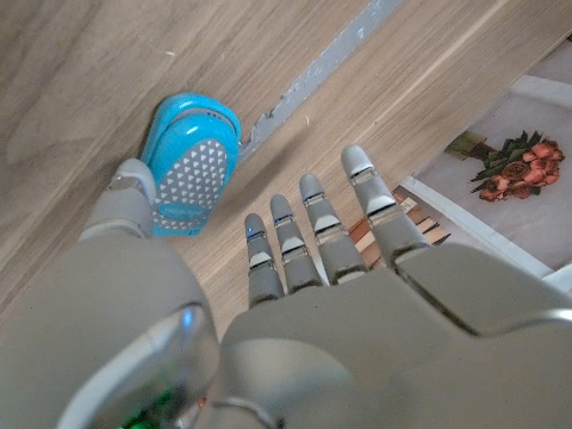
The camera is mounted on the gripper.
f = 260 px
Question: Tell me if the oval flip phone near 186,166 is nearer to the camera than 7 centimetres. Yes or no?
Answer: No.

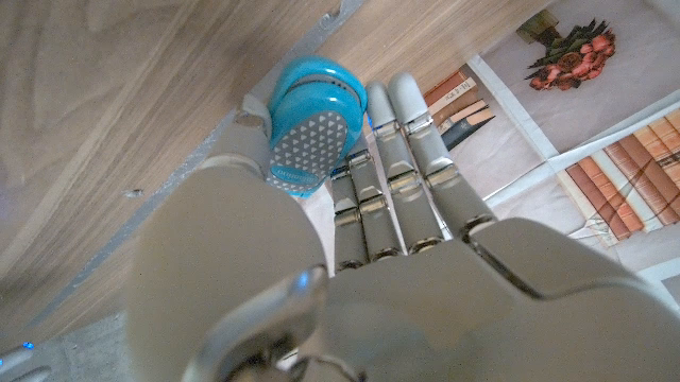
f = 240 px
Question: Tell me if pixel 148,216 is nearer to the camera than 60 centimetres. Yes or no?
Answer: Yes.

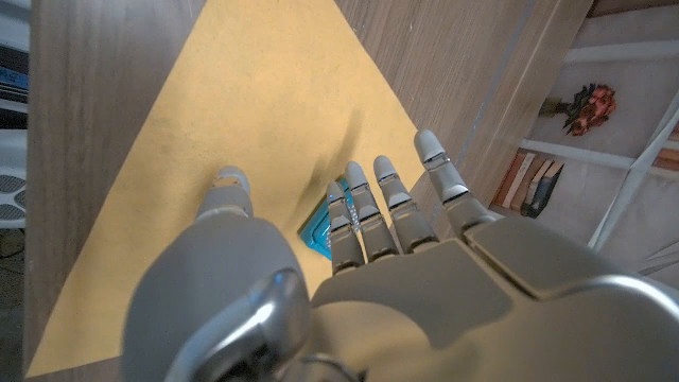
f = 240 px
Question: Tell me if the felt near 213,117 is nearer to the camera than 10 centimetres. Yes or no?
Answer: No.

